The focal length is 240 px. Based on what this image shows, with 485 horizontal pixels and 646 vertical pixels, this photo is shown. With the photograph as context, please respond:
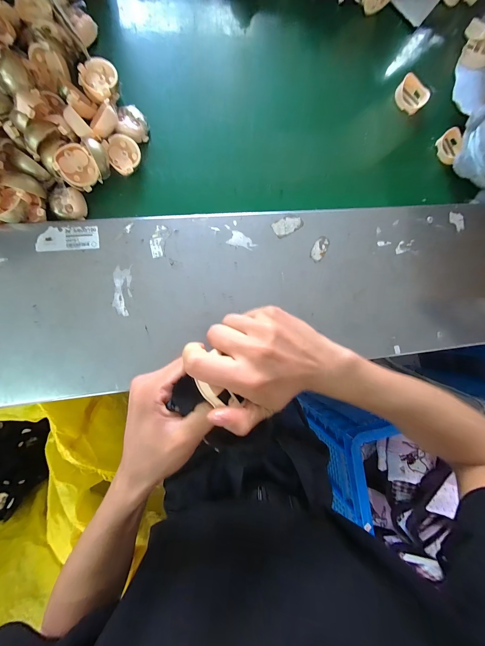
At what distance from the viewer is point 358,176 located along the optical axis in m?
0.426

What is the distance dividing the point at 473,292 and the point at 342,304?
286 mm

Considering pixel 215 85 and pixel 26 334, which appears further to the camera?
pixel 215 85

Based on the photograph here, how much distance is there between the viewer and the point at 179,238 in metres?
0.352

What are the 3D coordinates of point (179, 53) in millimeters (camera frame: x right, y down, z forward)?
(-101, -432, 389)

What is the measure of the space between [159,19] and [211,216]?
336 mm

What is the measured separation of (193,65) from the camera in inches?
15.41

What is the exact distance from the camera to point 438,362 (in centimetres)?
111.2

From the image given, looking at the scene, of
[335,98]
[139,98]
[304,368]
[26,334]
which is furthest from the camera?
[335,98]

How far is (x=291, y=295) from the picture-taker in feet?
1.211

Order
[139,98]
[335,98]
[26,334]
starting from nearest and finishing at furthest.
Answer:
[26,334], [139,98], [335,98]

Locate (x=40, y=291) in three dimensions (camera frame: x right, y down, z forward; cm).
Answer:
(-27.3, -4.3, 32.8)

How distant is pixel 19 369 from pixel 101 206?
0.255 m

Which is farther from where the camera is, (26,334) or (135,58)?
(135,58)

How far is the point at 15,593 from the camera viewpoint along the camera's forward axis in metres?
0.470

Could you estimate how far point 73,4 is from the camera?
0.348 meters

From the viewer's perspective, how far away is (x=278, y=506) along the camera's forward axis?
37.3 centimetres

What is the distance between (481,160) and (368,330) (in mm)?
350

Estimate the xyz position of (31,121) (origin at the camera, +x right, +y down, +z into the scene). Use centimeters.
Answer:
(-26.0, -24.9, 30.1)

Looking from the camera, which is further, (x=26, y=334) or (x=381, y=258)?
(x=381, y=258)

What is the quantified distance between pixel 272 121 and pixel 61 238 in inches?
14.84

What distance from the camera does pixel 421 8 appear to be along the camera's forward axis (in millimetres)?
444

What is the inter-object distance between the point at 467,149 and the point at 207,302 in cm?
51.7
